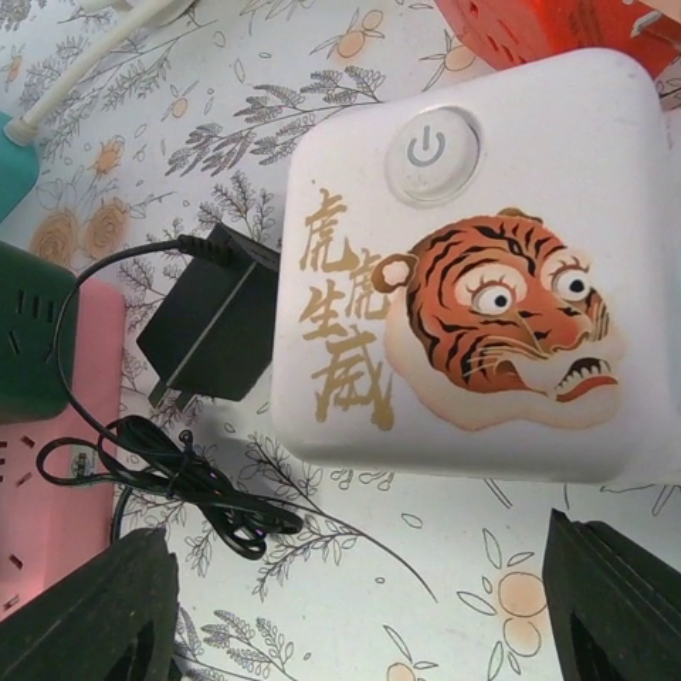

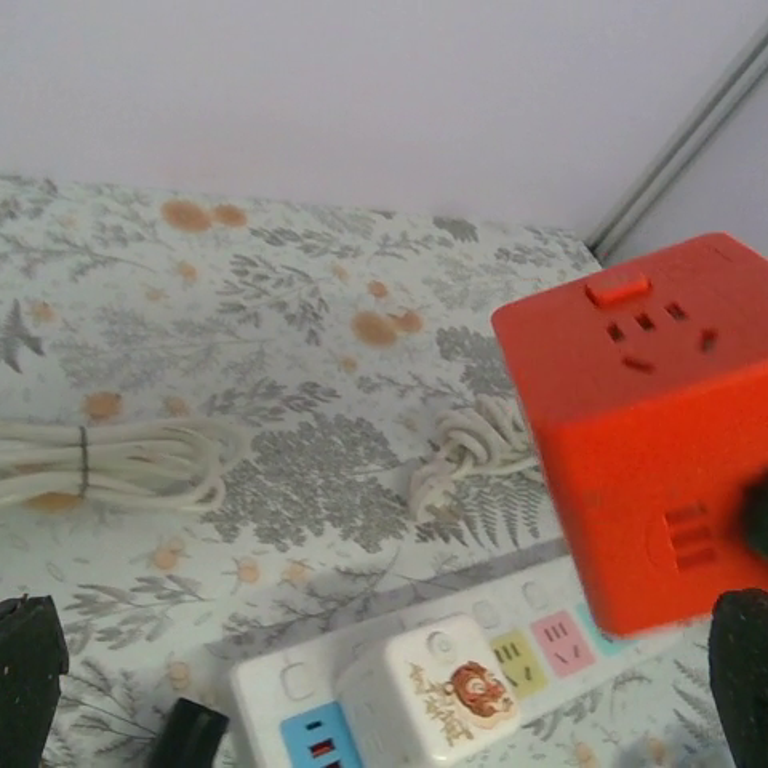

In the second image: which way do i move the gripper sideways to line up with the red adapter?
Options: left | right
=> right
